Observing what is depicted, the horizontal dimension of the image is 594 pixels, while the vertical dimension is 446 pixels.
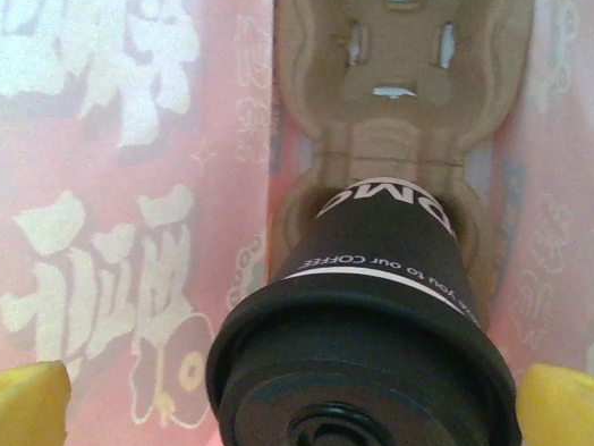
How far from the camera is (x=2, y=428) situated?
0.07 meters

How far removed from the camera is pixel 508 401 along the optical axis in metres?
0.10

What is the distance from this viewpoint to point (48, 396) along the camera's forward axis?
84mm

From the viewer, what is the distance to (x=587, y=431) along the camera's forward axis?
73 millimetres

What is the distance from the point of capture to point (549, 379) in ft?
0.27

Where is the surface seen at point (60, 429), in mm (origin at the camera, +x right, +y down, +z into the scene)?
(-48, 42, 90)

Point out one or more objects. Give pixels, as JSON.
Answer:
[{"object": "cardboard carrier", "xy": [398, 98]}, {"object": "coffee cup", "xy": [375, 279]}]

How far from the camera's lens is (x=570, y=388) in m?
0.08

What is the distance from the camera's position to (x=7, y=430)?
7.3cm

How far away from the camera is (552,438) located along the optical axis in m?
0.08
